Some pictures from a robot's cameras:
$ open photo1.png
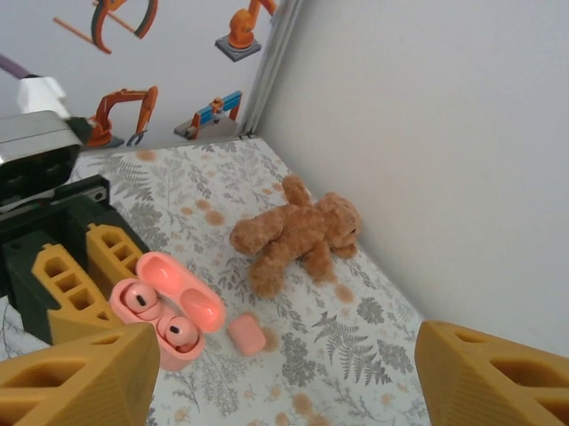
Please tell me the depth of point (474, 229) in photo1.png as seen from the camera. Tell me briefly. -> It's 63.3 centimetres away.
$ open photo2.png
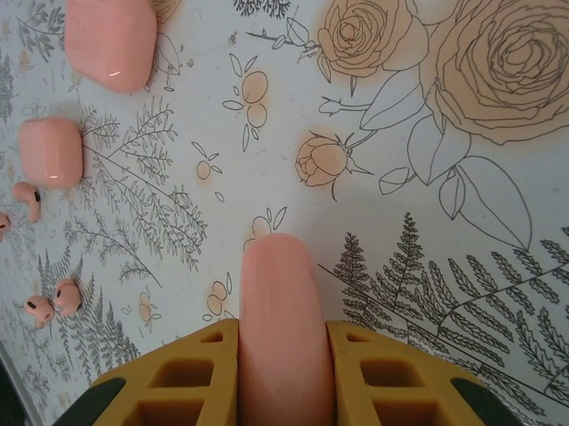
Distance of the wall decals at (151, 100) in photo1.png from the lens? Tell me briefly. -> The camera is 78.1 centimetres from the wall decals at (151, 100) in photo1.png.
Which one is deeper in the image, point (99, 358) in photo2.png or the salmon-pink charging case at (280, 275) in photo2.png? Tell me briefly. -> Probably point (99, 358) in photo2.png.
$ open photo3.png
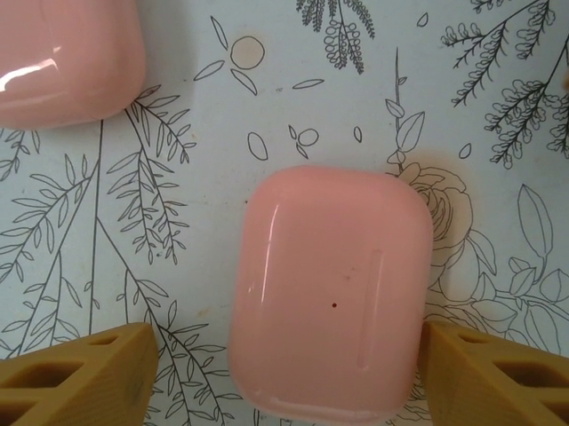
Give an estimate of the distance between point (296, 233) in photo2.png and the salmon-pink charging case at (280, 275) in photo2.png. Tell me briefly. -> I get 3.6 centimetres.
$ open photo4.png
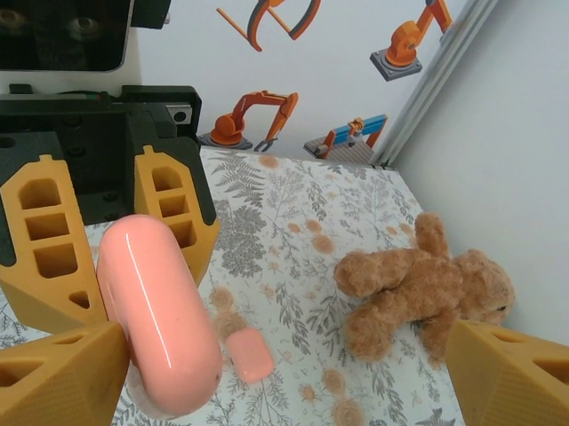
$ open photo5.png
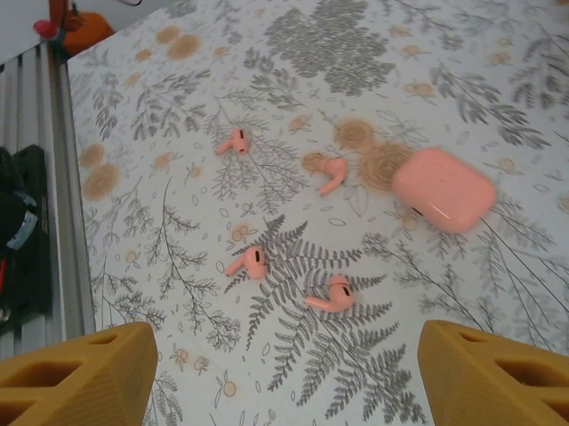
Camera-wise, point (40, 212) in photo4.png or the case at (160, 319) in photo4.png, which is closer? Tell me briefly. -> the case at (160, 319) in photo4.png
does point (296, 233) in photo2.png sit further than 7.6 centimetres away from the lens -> yes
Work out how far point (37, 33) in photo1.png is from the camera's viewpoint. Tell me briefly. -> About 56.9 centimetres.
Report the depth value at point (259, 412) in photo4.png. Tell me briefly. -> The camera is 37.6 centimetres from point (259, 412) in photo4.png.
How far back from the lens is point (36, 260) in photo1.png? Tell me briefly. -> Close to 18.6 centimetres.
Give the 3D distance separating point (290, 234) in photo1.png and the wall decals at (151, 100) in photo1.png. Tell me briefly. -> About 44.7 centimetres apart.
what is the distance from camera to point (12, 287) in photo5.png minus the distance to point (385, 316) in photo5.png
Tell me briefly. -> 8.1 centimetres farther.
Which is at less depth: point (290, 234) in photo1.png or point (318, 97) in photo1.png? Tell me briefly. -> Point (290, 234) in photo1.png is closest.
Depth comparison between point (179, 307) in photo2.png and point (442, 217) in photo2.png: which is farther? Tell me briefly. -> Point (179, 307) in photo2.png is further.
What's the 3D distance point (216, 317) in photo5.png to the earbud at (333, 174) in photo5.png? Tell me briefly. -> About 13.4 centimetres, straight-line.
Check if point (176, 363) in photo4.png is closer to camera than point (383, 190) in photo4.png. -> yes
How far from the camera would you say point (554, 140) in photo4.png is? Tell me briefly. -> The camera is 55.1 centimetres from point (554, 140) in photo4.png.
